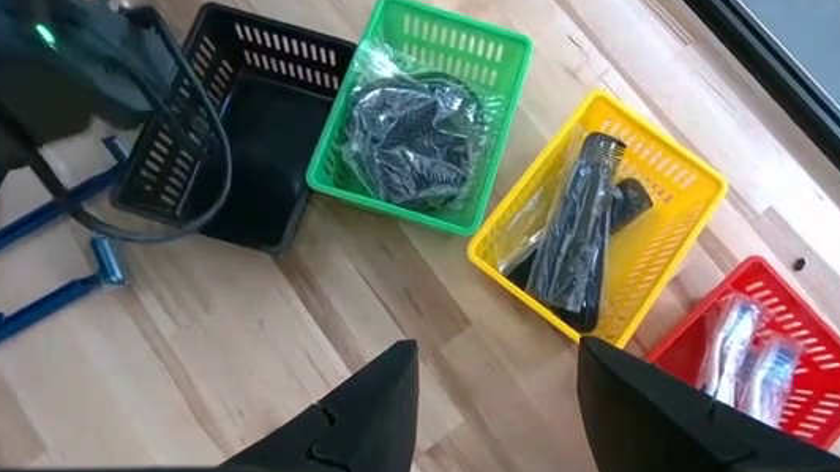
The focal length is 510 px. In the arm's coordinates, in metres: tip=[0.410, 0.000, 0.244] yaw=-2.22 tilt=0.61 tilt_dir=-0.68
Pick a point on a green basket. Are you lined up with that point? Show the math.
Green basket: pixel (466, 48)
Going straight down, the gripper lands at: (464, 386)
Offset right in the picture ~ 0.001 m
Offset up in the picture ~ 0.239 m
Picture right, in the arm's axes = (cos(yaw), sin(yaw)) = (cos(-2.22), sin(-2.22)) = (-0.605, -0.797)
Picture up, in the arm's axes = (-sin(yaw), cos(yaw)) = (0.797, -0.605)
Move = offset right * picture right + offset up * picture up = 0.001 * (-0.605, -0.797) + 0.239 * (0.797, -0.605) = (0.190, -0.145) m
Target = tip + move = (0.410, 0.000) + (0.190, -0.145) = (0.600, -0.145) m
Length of the move = sqrt(0.190**2 + (-0.145)**2) = 0.239 m
Lined up (within 0.02 m)? 0.239 >= 0.02, so no
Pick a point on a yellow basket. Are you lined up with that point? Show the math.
Yellow basket: pixel (648, 247)
Going straight down, the gripper lands at: (464, 386)
Offset right in the picture ~ 0.134 m
Offset up in the picture ~ 0.099 m
Picture right, in the arm's axes = (cos(yaw), sin(yaw)) = (cos(-2.22), sin(-2.22)) = (-0.605, -0.797)
Picture up, in the arm's axes = (-sin(yaw), cos(yaw)) = (0.797, -0.605)
Move = offset right * picture right + offset up * picture up = 0.134 * (-0.605, -0.797) + 0.099 * (0.797, -0.605) = (-0.002, -0.167) m
Target = tip + move = (0.410, 0.000) + (-0.002, -0.167) = (0.408, -0.167) m
Length of the move = sqrt((-0.002)**2 + (-0.167)**2) = 0.167 m
Lined up (within 0.02 m)? 0.167 >= 0.02, so no
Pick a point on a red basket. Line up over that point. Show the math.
Red basket: pixel (834, 389)
Going straight down, the gripper lands at: (464, 386)
Offset right in the picture ~ 0.244 m
Offset up in the picture ~ -0.003 m
Picture right, in the arm's axes = (cos(yaw), sin(yaw)) = (cos(-2.22), sin(-2.22)) = (-0.605, -0.797)
Picture up, in the arm's axes = (-sin(yaw), cos(yaw)) = (0.797, -0.605)
Move = offset right * picture right + offset up * picture up = 0.244 * (-0.605, -0.797) + (-0.003) * (0.797, -0.605) = (-0.150, -0.193) m
Target = tip + move = (0.410, 0.000) + (-0.150, -0.193) = (0.260, -0.193) m
Length of the move = sqrt((-0.150)**2 + (-0.193)**2) = 0.244 m
Already lined up (within 0.02 m)? 0.244 >= 0.02, so no
